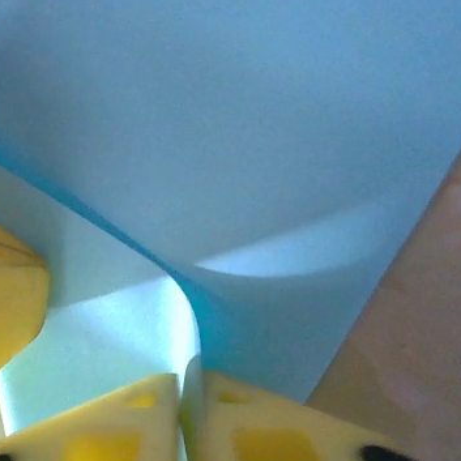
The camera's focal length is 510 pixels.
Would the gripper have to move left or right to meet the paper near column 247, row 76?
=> Right.
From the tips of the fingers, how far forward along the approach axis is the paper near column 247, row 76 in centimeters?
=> Around 1.9 cm.
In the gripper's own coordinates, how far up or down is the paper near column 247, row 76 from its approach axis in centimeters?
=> 5.4 cm up.
